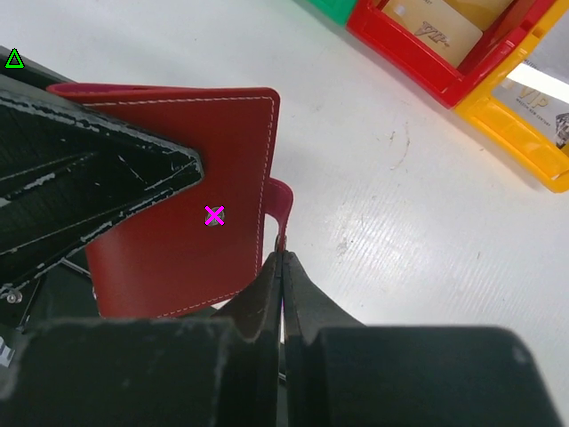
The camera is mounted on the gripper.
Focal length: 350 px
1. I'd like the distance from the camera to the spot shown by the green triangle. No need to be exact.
About 4 in.
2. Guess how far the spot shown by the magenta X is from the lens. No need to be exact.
The depth is 6 in.
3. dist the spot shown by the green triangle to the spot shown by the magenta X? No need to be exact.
3 in
